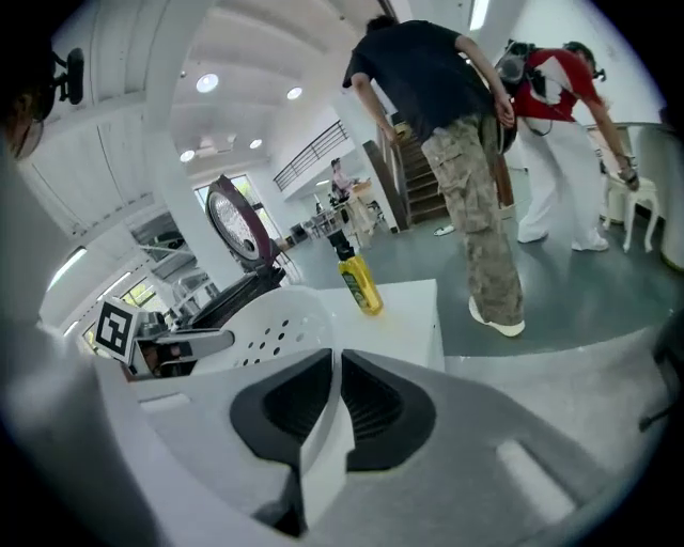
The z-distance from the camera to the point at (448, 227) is 1.6 m.
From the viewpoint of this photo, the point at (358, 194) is 2.3 m away.
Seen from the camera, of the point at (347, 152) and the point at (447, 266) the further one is the point at (347, 152).
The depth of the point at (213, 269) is 1.2 m.
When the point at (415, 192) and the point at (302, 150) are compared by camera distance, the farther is the point at (302, 150).
